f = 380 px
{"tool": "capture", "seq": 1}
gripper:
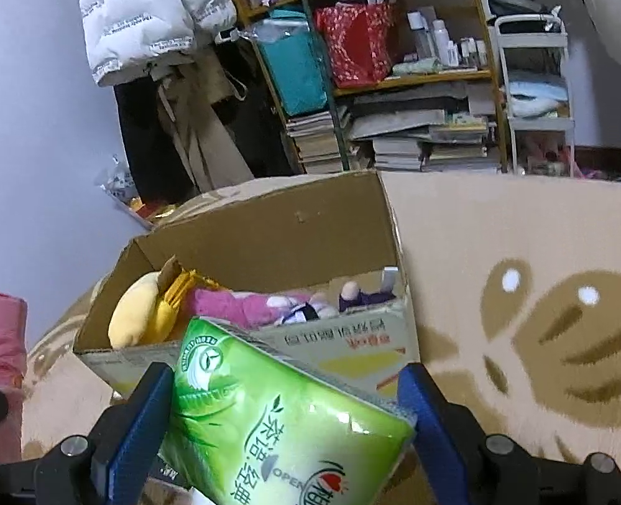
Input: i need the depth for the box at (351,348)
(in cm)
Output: 21.4 centimetres.
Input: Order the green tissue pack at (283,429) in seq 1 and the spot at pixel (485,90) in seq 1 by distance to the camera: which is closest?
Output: The green tissue pack at (283,429) in seq 1.
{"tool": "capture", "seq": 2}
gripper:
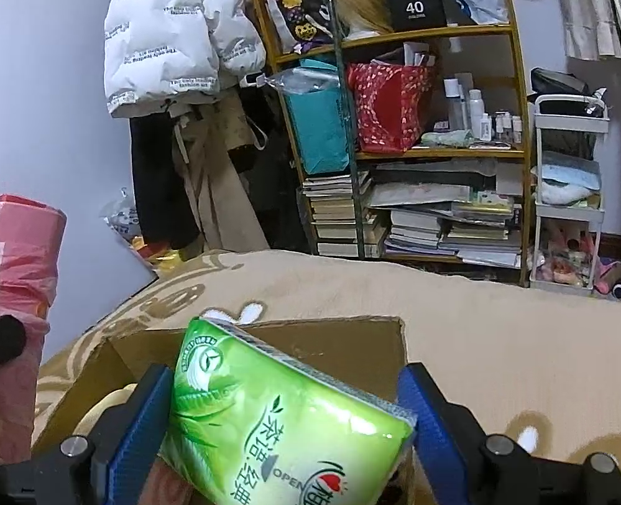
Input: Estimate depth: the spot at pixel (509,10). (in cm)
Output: 68.0 centimetres.
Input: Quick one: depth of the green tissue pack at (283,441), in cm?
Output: 8.9 centimetres.
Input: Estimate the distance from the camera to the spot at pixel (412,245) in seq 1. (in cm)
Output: 39.9 centimetres.
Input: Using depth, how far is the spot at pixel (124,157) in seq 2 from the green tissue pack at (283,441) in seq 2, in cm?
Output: 137.1 centimetres.
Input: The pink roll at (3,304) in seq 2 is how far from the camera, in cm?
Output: 13.0 centimetres.
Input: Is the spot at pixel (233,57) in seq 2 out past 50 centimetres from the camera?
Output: Yes.
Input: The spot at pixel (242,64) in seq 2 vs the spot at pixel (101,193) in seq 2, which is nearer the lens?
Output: The spot at pixel (242,64) in seq 2.
